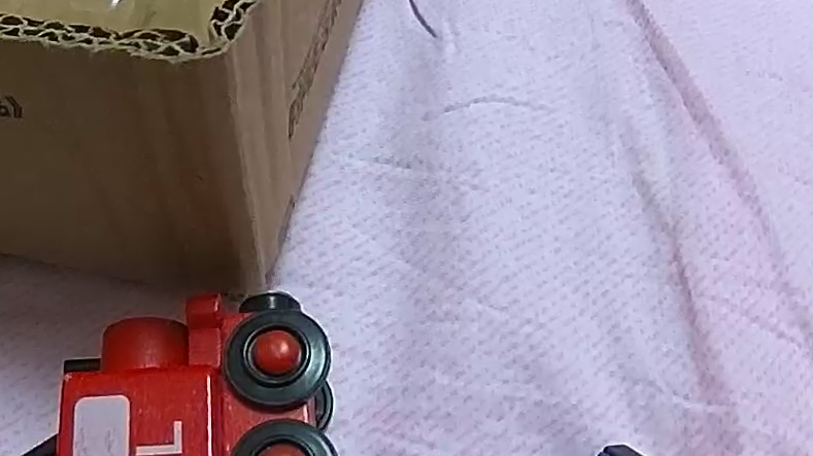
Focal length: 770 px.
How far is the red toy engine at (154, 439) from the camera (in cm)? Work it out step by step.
Physical span ~ 4.5 cm
Opposite edges: (58, 439), (327, 439)
Span in pixels = 327 - 58 = 269 px
Distance from the camera = focal length * physical span / span in pixels = 770 * 4.5 / 269 = 12.9 cm
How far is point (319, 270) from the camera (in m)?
0.172
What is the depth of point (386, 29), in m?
0.210
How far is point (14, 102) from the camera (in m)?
0.114
